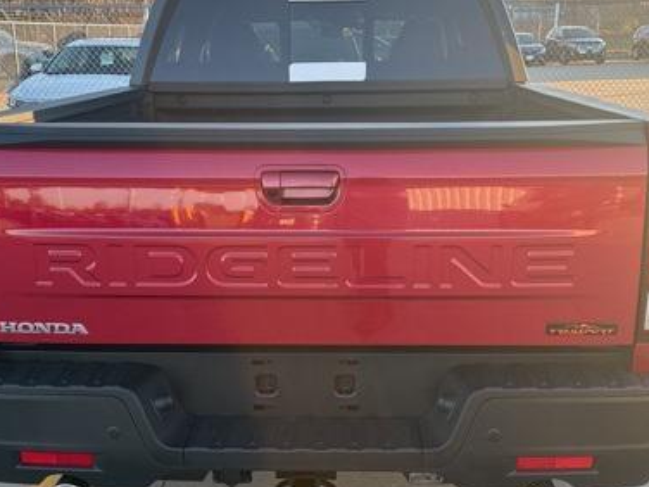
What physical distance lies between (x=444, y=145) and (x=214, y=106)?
1830mm

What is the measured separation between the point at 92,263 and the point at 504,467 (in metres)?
1.30

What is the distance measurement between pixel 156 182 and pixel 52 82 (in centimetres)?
911

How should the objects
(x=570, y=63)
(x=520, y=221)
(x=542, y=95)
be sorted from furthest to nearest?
(x=570, y=63) > (x=542, y=95) > (x=520, y=221)

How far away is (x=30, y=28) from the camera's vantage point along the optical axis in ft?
61.7

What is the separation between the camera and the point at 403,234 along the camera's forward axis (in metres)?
1.97

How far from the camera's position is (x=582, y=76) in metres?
23.9

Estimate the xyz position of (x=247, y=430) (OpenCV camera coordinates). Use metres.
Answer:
(-0.22, 0.54, 2.11)

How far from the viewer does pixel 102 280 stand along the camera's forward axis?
79.6 inches

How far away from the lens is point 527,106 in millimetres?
3253

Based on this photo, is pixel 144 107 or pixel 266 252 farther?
pixel 144 107

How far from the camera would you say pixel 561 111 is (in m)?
2.90

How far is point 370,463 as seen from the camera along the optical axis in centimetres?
205

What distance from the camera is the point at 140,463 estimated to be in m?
2.07

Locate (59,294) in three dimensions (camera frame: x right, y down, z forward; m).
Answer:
(-0.75, 0.14, 2.05)

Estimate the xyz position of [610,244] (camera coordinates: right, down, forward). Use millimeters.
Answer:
(774, 2, 1976)

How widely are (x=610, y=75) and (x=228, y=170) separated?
2550 cm

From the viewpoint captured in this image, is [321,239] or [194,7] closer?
[321,239]

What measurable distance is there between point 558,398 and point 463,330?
12.2 inches

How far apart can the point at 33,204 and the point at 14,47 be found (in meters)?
17.3

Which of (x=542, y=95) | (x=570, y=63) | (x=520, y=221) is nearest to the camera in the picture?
(x=520, y=221)

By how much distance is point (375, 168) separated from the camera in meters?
1.95

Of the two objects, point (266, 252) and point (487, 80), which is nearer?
point (266, 252)
